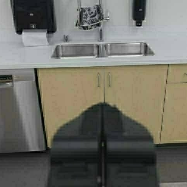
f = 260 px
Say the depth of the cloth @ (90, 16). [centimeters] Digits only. 190.7
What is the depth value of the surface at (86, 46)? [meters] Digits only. 2.027
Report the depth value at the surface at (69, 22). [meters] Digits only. 2.059
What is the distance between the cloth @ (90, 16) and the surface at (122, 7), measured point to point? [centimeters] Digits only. 28.6
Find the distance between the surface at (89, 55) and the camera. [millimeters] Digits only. 2058
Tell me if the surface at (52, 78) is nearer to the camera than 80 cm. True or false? False
